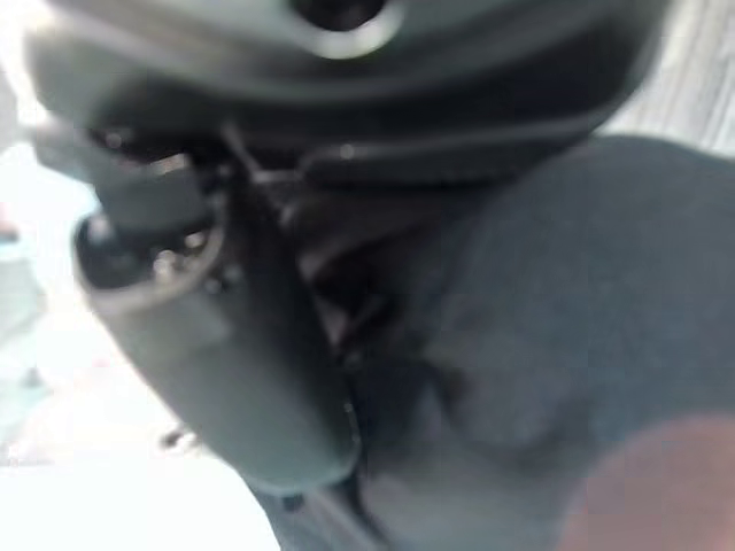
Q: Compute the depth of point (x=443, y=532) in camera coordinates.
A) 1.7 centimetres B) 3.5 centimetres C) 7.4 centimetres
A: C)
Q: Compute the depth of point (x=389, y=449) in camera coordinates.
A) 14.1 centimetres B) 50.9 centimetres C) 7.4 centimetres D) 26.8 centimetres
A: C)
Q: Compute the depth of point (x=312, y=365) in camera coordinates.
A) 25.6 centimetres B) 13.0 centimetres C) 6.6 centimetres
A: C)
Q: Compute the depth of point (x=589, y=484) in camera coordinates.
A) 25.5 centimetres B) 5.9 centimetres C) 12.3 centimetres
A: B)
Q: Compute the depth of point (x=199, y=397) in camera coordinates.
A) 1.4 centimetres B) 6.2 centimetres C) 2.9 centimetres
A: B)
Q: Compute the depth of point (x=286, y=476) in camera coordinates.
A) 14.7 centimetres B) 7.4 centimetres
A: B)
